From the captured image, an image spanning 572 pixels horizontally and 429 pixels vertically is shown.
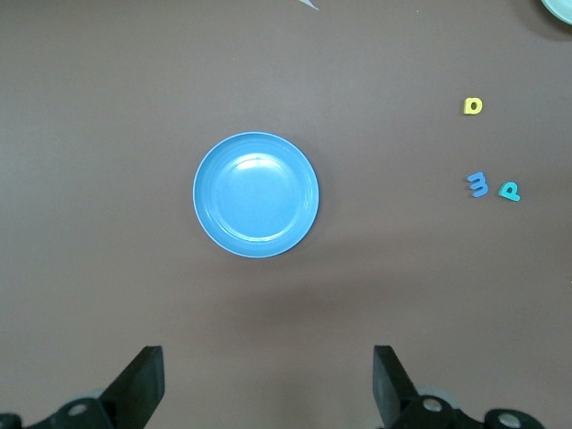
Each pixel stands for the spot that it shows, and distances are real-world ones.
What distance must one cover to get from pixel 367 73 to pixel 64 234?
56.5 centimetres

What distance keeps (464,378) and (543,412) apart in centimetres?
15.0

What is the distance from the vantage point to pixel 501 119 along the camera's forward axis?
543 millimetres

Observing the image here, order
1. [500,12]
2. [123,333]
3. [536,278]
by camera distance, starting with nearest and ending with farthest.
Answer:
[500,12]
[536,278]
[123,333]

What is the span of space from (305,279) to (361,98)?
0.303 metres

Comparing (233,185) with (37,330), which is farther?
(37,330)

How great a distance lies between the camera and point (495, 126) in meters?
0.545

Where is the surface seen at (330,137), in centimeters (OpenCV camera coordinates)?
(7.1, -12.2, 56.2)

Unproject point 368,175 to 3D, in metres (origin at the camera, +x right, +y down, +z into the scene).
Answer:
(0.132, -0.062, 0.566)

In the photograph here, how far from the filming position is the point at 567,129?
538 mm

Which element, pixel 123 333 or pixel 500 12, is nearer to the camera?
pixel 500 12

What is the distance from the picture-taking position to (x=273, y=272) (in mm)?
595

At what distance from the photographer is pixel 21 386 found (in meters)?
0.650

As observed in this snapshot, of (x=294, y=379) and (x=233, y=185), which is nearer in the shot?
(x=233, y=185)

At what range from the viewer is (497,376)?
0.596m

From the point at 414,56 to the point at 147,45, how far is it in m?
0.413

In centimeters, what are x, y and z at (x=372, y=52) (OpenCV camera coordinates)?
(13.2, -24.7, 54.1)

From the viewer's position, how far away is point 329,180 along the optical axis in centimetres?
57.0

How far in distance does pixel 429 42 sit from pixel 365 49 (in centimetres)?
9.6

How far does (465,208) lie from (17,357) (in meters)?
0.821

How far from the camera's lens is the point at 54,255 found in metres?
0.614

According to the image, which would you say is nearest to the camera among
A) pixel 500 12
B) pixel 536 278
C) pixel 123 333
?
pixel 500 12

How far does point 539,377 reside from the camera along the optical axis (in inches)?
23.30
